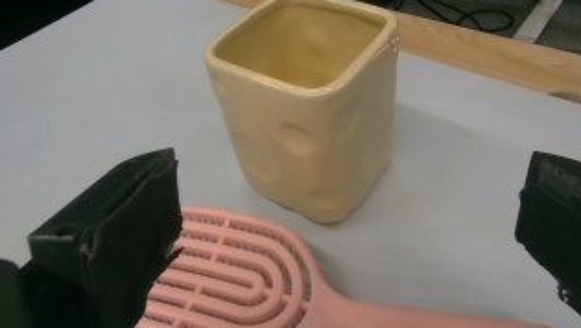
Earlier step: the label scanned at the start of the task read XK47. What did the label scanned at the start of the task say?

It read XK47.

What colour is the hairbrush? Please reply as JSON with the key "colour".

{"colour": "pink"}

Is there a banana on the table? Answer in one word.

No

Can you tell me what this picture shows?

A pale yellow, square-shaped ceramic container with dimpled sides stands on a light grey surface behind a pink vented hairbrush, with two dark gripper fingers at the edges.

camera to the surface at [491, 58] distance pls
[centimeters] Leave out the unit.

37.2

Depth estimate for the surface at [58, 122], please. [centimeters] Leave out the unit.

36.3

